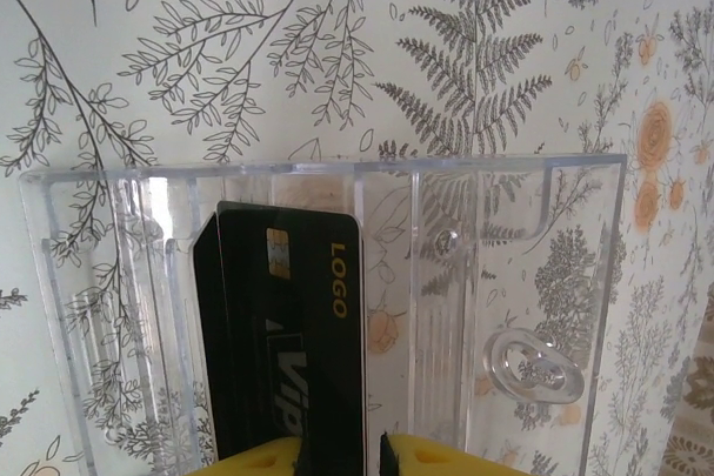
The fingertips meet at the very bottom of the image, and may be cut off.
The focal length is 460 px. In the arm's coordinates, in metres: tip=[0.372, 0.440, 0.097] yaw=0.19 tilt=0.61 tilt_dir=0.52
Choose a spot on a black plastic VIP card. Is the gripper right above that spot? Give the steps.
Black plastic VIP card: at (279, 269)
Spot straight below the gripper: (346, 456)
Error right in the picture ≈ -0.005 m
Error up in the picture ≈ 0.038 m
Picture right, in the arm's axes = (cos(yaw), sin(yaw)) = (cos(0.19), sin(0.19)) = (0.982, 0.189)
Picture up, in the arm's axes = (-sin(yaw), cos(yaw)) = (-0.189, 0.982)
Move = error right * picture right + error up * picture up = -0.005 * (0.982, 0.189) + 0.038 * (-0.189, 0.982) = (-0.012, 0.036) m
New position = tip + move = (0.372, 0.440) + (-0.012, 0.036) = (0.360, 0.476) m
Length of the move = sqrt((-0.012)^2 + 0.036^2) = 0.038 m
Lined up (within 0.02 m)? 0.038 >= 0.02, so no
